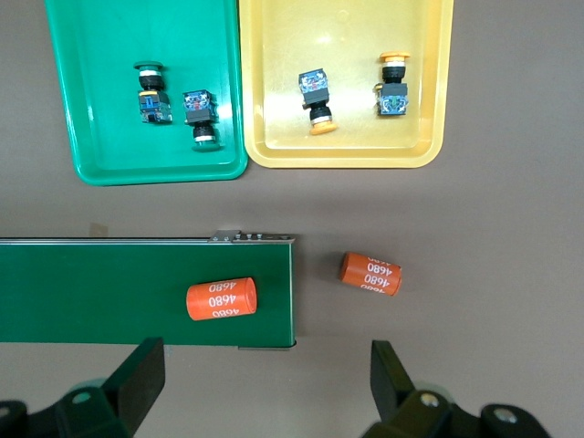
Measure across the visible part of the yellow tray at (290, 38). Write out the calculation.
Actual span ~ 26.5 cm
Edges: (243, 83), (446, 83)
Span in pixels = 446 - 243 = 203 px
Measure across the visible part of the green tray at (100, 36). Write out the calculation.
Actual span ~ 24.9 cm
Edges: (62, 93), (240, 84)
Span in pixels = sqrt((240 - 62)**2 + (93 - 84)**2) = 178 px
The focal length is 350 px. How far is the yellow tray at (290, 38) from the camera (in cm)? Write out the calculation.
Distance from the camera = focal length * actual span / span in pixels = 350 * 26.5 / 203 = 45.7 cm
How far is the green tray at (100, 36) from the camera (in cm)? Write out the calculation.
Distance from the camera = focal length * actual span / span in pixels = 350 * 24.9 / 178 = 49.0 cm
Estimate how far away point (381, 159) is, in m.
0.480
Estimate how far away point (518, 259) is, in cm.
52.0
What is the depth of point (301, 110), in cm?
49.5
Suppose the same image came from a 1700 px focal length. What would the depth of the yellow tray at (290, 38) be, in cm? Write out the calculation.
Distance from the camera = focal length * actual span / span in pixels = 1700 * 26.5 / 203 = 221.9 cm
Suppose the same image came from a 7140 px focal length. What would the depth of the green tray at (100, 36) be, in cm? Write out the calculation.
Distance from the camera = focal length * actual span / span in pixels = 7140 * 24.9 / 178 = 998.8 cm
